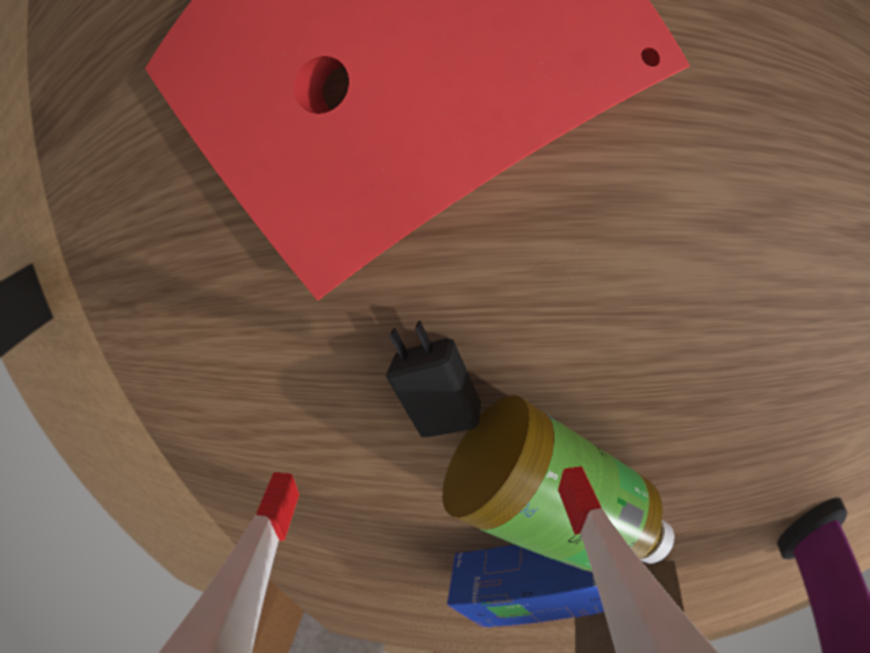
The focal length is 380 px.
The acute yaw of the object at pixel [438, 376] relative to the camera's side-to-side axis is 67°.
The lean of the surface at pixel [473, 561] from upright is 0°.
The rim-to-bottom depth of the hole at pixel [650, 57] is 7 millimetres.
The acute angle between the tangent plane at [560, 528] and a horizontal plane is 19°.
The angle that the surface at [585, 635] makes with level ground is 90°.
